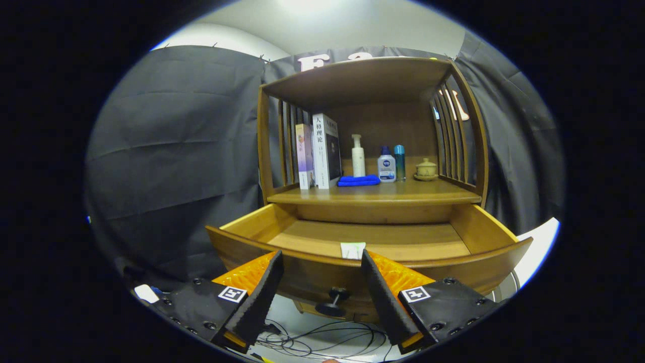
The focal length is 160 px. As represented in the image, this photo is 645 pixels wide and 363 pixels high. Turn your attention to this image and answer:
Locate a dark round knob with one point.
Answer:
(337,294)

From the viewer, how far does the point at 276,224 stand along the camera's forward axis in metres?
0.431

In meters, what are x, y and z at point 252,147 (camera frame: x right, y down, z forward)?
(-0.470, -0.292, 0.933)

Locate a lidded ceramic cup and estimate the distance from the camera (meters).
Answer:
[426, 170], 0.476 meters

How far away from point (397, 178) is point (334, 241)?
33.0cm

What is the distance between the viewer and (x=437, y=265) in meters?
0.114

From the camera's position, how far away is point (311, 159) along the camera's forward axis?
0.536 m

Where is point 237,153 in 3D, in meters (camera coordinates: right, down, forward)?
(-0.547, -0.243, 0.885)

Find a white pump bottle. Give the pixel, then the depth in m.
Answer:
[357, 156], 0.562 m

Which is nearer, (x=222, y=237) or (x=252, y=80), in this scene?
(x=222, y=237)

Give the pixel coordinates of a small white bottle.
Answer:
(387, 165)

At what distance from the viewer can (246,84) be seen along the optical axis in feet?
2.965

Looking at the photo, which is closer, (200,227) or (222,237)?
(222,237)

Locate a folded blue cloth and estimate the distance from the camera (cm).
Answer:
[358, 180], 51.8 cm

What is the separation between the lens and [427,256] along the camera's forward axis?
259mm

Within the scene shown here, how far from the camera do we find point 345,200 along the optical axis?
348mm

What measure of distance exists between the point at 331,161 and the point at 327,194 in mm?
172

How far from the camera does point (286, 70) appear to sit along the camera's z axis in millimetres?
1092

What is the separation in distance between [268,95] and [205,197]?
701mm

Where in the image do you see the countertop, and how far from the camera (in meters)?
(403, 193), 0.353 meters

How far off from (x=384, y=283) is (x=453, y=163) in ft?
1.638

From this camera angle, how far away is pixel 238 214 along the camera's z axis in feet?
2.885

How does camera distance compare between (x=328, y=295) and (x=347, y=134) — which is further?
(x=347, y=134)
